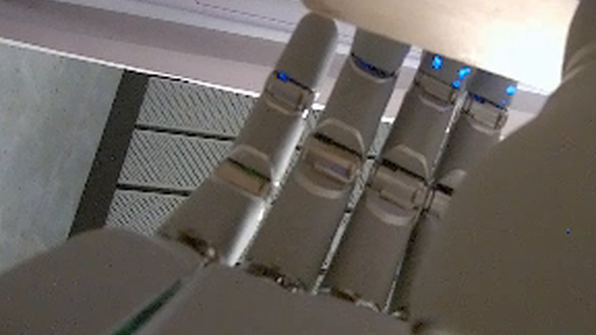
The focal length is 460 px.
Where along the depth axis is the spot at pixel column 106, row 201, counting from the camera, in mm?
About 1486 millimeters.
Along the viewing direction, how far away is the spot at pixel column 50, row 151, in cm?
Maybe 129 centimeters.
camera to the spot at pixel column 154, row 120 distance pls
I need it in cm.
Roughly 162 centimeters from the viewpoint.
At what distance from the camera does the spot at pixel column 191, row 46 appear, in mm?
I'd say 791 millimeters.
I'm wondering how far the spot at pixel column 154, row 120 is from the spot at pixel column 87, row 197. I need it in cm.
The distance is about 29 centimeters.
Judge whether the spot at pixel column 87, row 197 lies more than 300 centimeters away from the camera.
no
